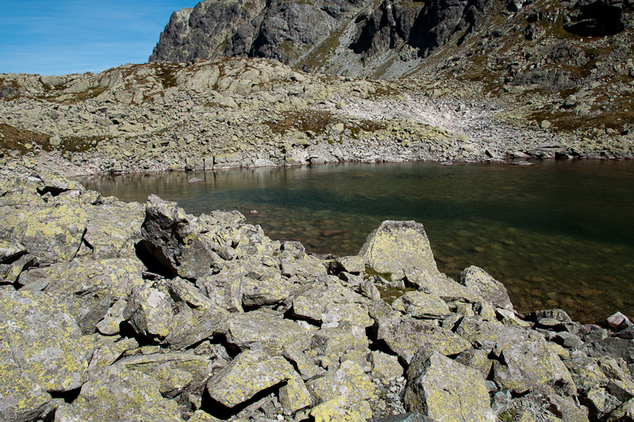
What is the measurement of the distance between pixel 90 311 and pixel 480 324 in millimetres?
8821

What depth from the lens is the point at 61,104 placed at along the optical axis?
76866 millimetres

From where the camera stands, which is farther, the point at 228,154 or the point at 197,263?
the point at 228,154

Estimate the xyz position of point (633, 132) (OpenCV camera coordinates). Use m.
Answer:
(62.43, -15.55, 63.48)

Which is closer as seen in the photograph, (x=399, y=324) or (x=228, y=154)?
(x=399, y=324)

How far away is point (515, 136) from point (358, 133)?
112ft

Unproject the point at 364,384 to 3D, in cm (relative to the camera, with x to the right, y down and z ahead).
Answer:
(87, 313, 615)

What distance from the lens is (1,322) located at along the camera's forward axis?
5717 millimetres

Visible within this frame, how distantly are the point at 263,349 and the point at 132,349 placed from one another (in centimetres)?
262

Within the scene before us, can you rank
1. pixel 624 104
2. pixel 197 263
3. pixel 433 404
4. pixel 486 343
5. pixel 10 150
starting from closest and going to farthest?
pixel 433 404 → pixel 486 343 → pixel 197 263 → pixel 10 150 → pixel 624 104

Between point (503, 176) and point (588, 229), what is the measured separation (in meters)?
22.7

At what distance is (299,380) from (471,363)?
369cm

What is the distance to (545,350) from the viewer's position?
685 cm

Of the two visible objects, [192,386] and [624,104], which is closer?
[192,386]

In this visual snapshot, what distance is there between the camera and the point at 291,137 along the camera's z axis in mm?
66826

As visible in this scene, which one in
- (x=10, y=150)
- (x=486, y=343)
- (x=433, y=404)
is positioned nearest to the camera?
(x=433, y=404)

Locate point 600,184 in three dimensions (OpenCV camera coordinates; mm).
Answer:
(31490, -2906, 36043)

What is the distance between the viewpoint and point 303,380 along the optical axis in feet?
20.2

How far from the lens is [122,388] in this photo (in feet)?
18.5

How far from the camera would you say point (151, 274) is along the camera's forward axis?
957 cm

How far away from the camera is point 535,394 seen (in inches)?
245

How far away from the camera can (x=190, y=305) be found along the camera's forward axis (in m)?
7.55

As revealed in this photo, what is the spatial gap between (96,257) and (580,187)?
42965 millimetres
